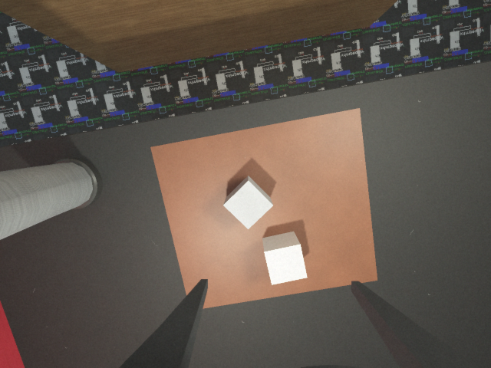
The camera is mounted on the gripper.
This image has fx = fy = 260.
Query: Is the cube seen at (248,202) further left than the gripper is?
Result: Yes
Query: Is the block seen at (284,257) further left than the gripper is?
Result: No
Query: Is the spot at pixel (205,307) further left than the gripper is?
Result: Yes
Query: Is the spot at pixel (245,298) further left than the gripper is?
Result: Yes
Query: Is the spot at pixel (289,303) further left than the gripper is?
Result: No
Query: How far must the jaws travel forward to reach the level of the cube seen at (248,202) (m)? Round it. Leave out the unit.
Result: 0.24
